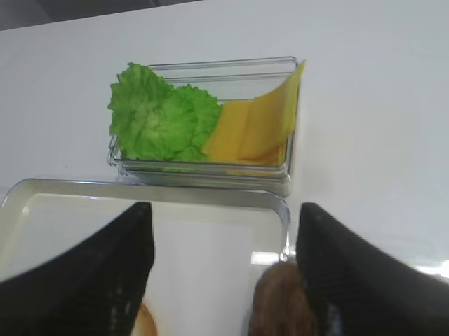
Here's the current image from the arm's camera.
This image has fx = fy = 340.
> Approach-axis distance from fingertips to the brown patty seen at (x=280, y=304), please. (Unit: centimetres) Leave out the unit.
8.7
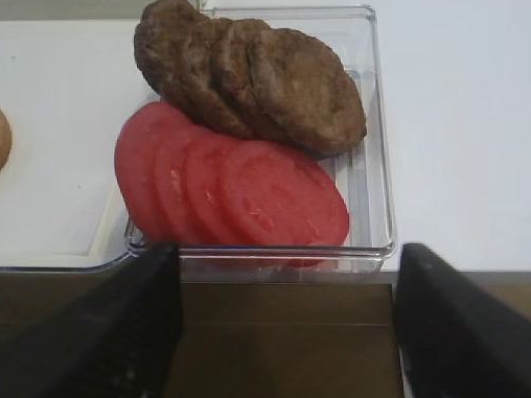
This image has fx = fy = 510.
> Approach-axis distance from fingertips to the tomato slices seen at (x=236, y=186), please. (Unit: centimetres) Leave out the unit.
14.6
